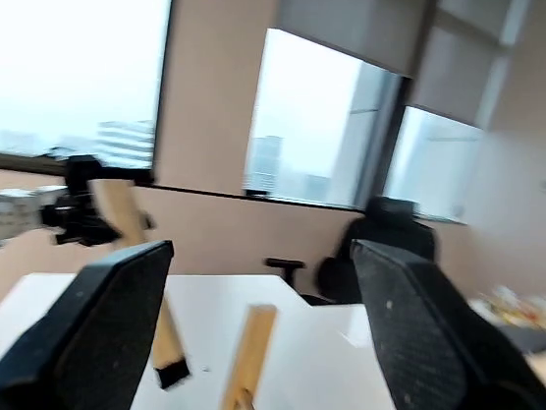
Seen from the camera, which is farther off, pixel x=124, y=242 or pixel x=70, y=396?
a: pixel x=70, y=396
b: pixel x=124, y=242
Answer:
b: pixel x=124, y=242
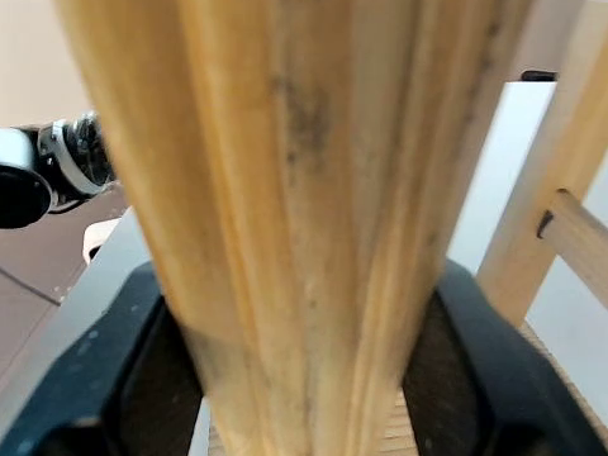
Seen from the camera, which is farther off, pixel x=39, y=183 or pixel x=281, y=361?
a: pixel x=39, y=183
b: pixel x=281, y=361
Answer:
a: pixel x=39, y=183
